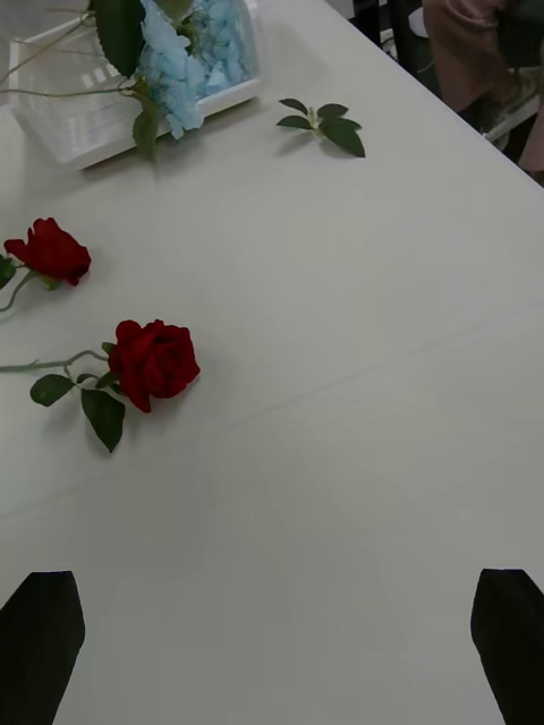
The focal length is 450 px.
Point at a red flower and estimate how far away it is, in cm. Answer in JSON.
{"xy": [48, 247], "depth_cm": 52.7}
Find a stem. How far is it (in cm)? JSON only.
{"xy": [70, 360], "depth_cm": 49.8}
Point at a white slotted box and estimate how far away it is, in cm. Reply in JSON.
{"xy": [79, 131], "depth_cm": 75.2}
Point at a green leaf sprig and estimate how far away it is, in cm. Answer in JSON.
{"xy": [333, 121], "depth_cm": 60.6}
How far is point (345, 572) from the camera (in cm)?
32.8
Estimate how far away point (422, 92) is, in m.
0.610
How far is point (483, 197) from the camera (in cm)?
48.5
